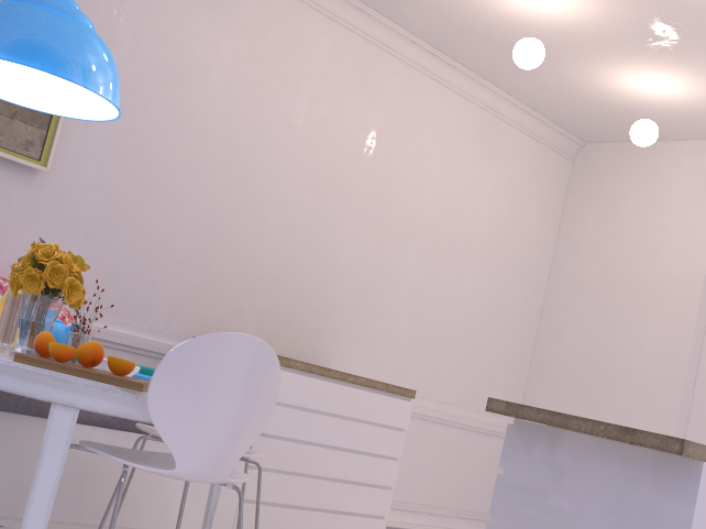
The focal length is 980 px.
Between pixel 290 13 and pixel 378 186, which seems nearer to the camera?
pixel 290 13

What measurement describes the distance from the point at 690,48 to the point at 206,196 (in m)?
2.68

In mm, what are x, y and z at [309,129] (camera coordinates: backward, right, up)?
(-5504, -247, 764)

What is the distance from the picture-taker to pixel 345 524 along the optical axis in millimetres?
4937

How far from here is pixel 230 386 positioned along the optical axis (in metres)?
2.60

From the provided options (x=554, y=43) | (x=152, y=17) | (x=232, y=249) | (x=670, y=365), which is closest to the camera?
(x=152, y=17)

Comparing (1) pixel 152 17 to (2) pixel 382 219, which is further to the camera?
(2) pixel 382 219

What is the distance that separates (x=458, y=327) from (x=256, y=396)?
397 cm

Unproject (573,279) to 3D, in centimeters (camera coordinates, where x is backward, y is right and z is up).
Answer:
(-708, 157, -11)

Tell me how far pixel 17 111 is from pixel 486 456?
4.10m

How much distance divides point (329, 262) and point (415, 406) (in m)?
1.21

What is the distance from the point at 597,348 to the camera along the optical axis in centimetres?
681

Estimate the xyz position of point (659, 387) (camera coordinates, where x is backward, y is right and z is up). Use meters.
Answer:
(-6.43, 1.97, -0.80)

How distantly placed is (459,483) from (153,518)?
3068 mm

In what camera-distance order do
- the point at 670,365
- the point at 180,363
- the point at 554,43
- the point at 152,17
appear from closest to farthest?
the point at 180,363
the point at 152,17
the point at 554,43
the point at 670,365

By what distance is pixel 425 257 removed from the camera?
6.26 metres

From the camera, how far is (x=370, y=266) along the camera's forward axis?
5.92 meters

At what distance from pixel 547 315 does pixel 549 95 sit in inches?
64.2

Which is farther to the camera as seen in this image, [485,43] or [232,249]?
[485,43]

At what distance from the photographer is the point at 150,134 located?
15.7 feet

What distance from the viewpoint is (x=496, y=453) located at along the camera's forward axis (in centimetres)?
694

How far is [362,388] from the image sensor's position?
498 cm

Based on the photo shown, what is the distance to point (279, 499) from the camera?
15.1ft
